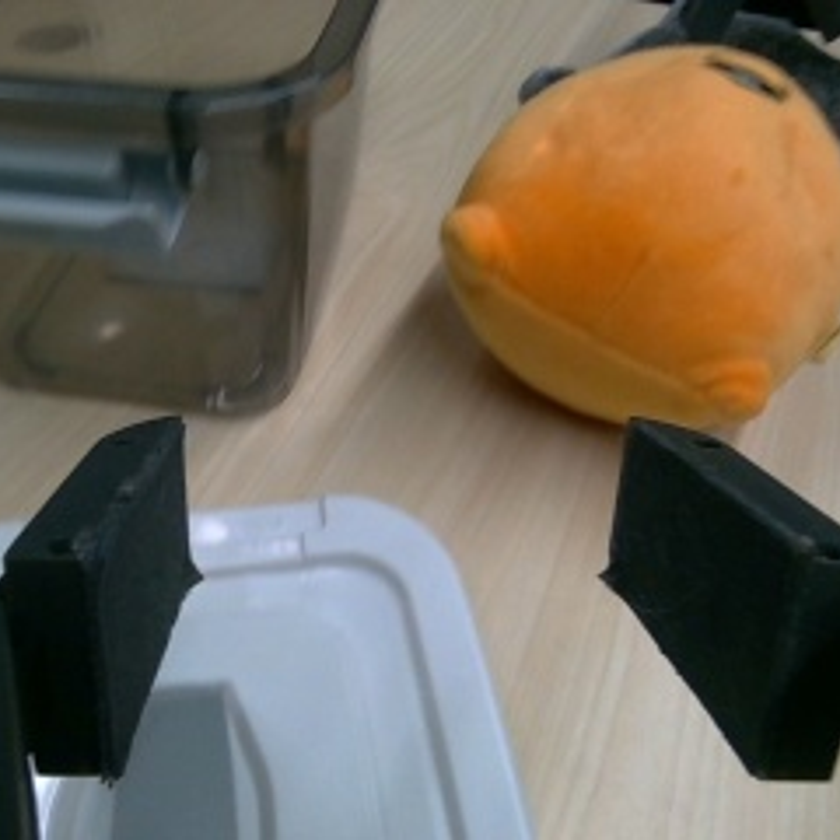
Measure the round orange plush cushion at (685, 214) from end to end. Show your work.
Actual size ≈ 12.4 cm
Opposite edges: (524, 376), (804, 96)
Size in pixels = sqrt((804 - 524)^2 + (376 - 96)^2) = 396 px
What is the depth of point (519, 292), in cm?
23.0
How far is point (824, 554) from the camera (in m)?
0.069
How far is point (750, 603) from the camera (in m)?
0.075
